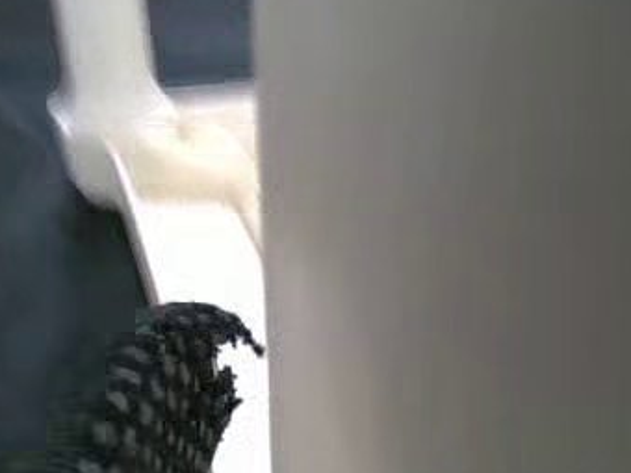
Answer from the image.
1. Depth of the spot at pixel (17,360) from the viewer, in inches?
10.5
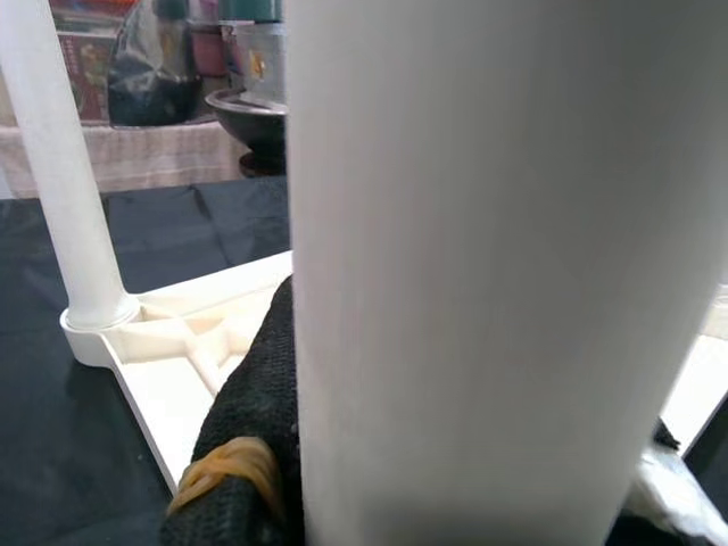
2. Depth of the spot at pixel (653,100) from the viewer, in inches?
2.1
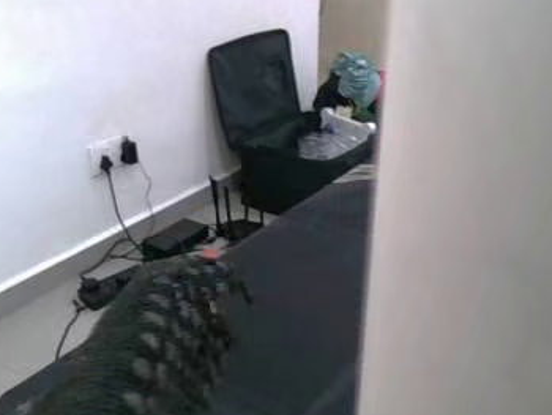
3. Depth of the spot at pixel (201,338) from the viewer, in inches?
3.4
